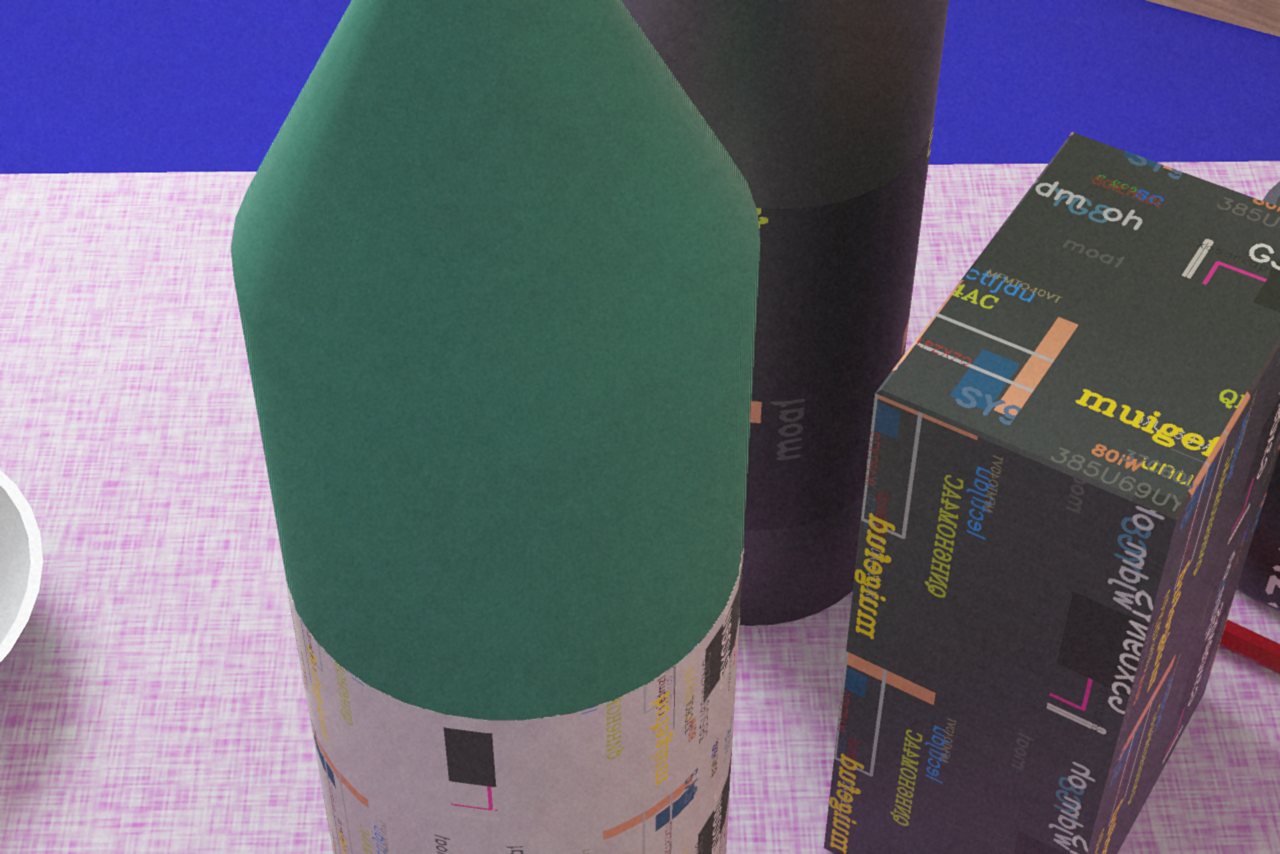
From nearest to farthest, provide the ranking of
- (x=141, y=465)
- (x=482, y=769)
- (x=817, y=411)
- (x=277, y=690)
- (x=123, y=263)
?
1. (x=482, y=769)
2. (x=817, y=411)
3. (x=277, y=690)
4. (x=141, y=465)
5. (x=123, y=263)

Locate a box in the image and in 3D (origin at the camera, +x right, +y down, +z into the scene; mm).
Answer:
[1059, 515], at (82, 17, 438)

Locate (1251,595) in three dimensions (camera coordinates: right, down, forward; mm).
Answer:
(167, 46, 613)

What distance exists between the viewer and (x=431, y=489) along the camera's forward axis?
14.06 inches

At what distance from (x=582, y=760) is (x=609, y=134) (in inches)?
5.10

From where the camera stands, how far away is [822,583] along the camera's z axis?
1.990ft

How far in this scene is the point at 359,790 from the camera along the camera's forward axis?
437 mm

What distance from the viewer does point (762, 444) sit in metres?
0.56

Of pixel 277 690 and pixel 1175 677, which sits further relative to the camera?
pixel 277 690

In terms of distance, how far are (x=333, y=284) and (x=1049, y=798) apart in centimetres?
23.1

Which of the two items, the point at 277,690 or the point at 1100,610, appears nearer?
the point at 1100,610

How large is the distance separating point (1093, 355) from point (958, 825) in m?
0.13

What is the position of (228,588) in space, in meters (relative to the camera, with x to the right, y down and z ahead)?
(-0.114, 0.045, 0.621)

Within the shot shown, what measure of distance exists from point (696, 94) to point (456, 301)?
0.16 meters

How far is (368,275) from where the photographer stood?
34.1cm

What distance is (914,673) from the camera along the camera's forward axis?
1.627 feet

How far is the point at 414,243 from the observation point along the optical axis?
1.105 ft

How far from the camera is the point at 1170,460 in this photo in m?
0.43
